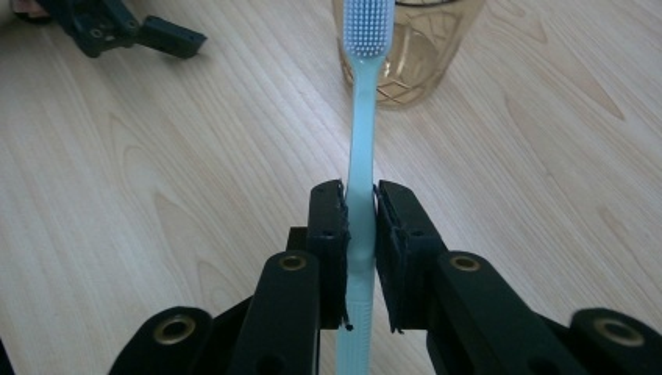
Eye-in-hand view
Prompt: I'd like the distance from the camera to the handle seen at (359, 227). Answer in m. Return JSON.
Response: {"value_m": 0.098}

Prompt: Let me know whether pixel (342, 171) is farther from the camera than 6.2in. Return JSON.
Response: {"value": true}

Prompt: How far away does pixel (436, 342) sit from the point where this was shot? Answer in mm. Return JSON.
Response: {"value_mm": 71}

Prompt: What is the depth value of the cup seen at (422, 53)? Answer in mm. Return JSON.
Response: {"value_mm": 233}

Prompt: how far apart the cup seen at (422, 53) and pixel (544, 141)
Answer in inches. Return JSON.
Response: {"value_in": 3.9}

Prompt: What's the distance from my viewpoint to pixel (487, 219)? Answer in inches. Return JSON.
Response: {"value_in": 8.3}

